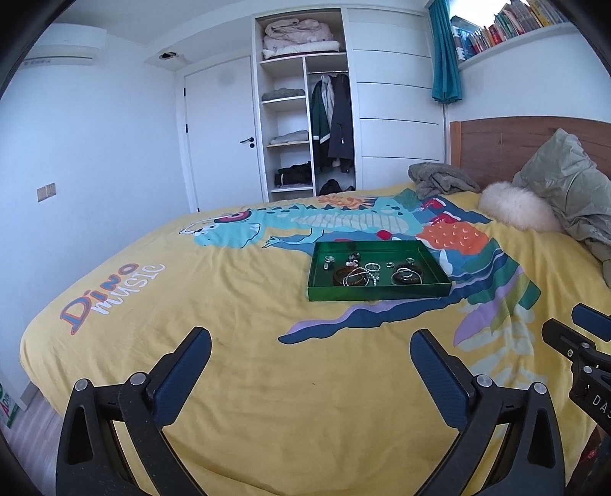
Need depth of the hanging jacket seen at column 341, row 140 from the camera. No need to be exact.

159 cm

